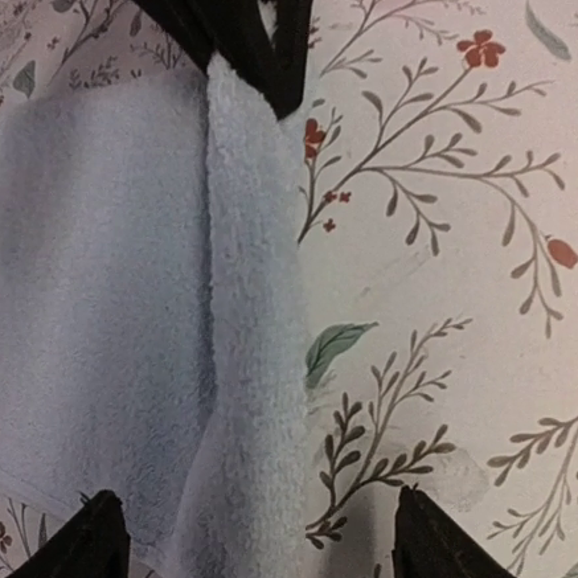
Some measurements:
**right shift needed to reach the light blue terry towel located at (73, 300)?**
no

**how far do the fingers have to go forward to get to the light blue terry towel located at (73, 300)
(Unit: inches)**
3.2in

